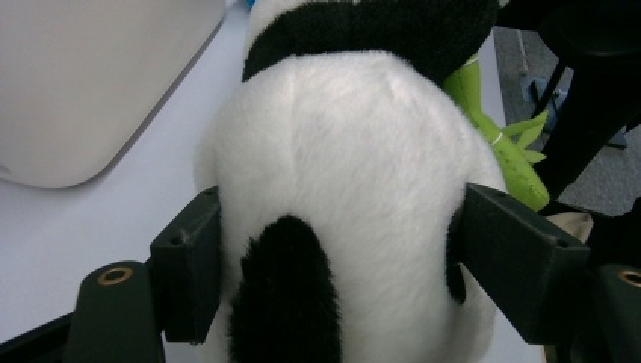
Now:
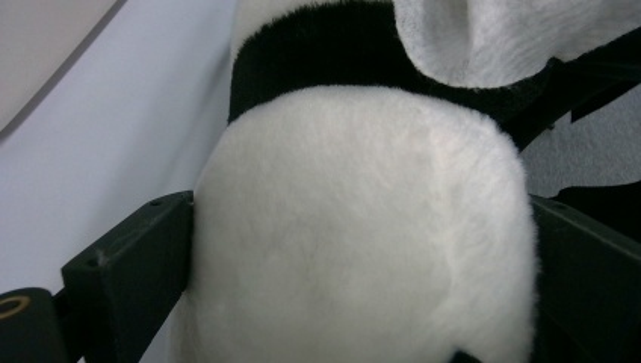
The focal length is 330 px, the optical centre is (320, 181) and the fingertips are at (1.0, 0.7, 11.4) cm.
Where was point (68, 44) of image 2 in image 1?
[152, 99]
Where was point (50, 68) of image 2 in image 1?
[139, 119]
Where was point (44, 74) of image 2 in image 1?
[135, 124]
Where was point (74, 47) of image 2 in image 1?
[156, 101]
